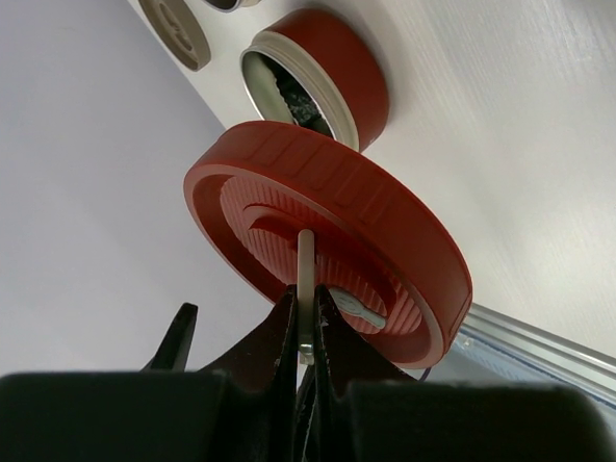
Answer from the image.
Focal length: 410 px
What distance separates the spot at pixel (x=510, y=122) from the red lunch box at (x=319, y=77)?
0.115 meters
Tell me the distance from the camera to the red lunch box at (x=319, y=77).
0.255 meters
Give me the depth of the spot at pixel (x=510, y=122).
0.221 meters
